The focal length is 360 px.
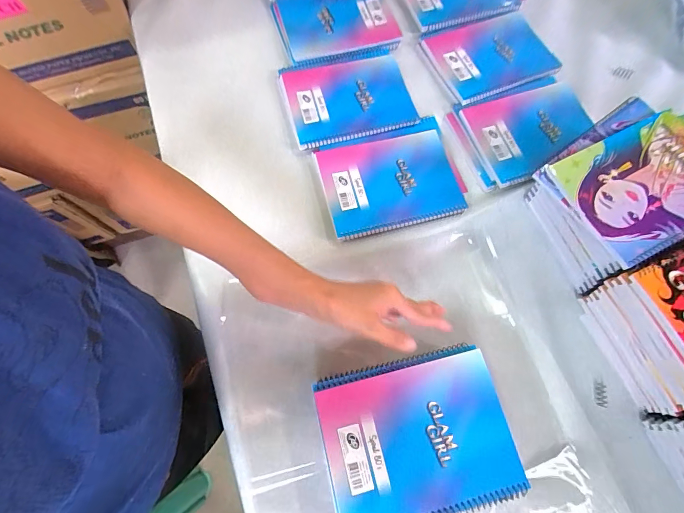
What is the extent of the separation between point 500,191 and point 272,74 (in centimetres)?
42.5

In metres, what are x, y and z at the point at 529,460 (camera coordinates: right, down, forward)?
(0.227, 0.247, 0.433)

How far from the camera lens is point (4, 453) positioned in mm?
197

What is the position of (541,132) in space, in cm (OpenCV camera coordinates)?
(32.4, -20.2, 58.0)

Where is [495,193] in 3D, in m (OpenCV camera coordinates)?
(0.237, -0.098, 0.554)

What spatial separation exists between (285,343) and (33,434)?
276 mm

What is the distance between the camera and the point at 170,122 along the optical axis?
60.3 cm

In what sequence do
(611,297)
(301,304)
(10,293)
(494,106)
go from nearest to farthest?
(10,293) → (301,304) → (611,297) → (494,106)

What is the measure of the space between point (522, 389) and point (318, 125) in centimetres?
47.6

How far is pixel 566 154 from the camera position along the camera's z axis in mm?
455

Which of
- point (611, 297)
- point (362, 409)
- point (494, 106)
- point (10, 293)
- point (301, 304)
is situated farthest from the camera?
point (494, 106)

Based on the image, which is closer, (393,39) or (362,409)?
(362,409)

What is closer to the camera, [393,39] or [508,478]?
[508,478]

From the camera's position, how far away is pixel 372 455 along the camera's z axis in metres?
0.377

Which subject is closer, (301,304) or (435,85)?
(301,304)

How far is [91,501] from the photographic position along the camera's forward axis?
30.6 centimetres

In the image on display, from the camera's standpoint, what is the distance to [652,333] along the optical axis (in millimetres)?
393

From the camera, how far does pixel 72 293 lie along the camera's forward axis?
254 millimetres

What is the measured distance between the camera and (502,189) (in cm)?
55.2

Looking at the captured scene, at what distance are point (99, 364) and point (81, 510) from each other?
133 millimetres

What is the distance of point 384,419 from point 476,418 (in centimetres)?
10.2

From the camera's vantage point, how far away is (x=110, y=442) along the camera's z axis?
1.023 ft

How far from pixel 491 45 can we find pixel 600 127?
0.913 ft
